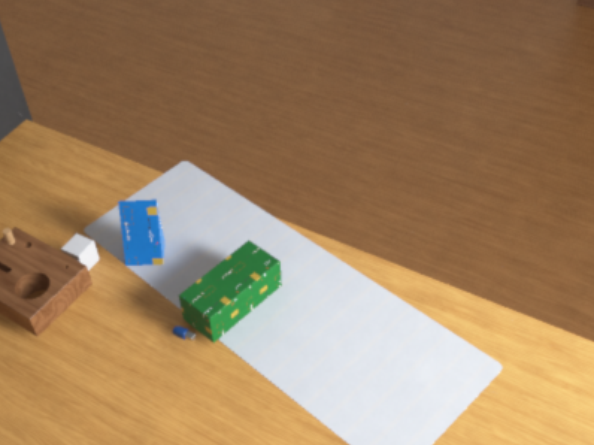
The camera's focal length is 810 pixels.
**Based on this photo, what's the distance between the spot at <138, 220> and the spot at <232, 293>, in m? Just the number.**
0.186

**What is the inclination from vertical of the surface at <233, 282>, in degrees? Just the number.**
90

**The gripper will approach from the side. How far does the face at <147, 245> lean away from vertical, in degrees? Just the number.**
26

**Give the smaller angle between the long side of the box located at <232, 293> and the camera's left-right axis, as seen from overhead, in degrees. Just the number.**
48

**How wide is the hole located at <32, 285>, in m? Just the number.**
0.048

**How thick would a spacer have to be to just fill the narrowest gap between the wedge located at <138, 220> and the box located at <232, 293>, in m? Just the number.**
0.094

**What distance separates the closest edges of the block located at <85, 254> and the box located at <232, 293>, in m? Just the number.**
0.169

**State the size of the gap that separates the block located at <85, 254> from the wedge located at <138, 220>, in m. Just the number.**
0.040

